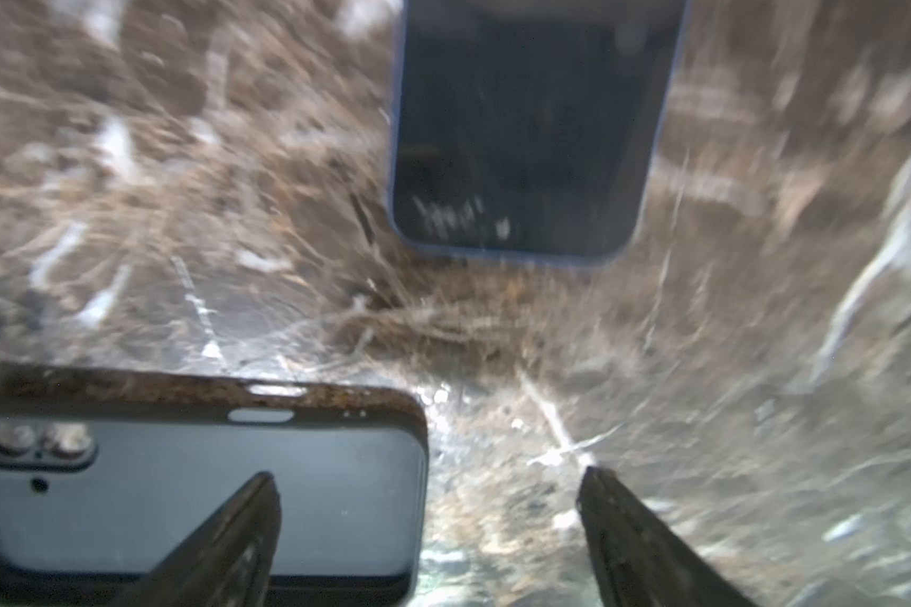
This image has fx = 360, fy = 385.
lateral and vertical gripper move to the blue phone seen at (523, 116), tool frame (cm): right: 2.5, up: 8.3
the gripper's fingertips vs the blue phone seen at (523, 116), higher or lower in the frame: lower
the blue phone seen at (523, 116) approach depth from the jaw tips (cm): 4.0
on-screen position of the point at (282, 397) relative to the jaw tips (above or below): above
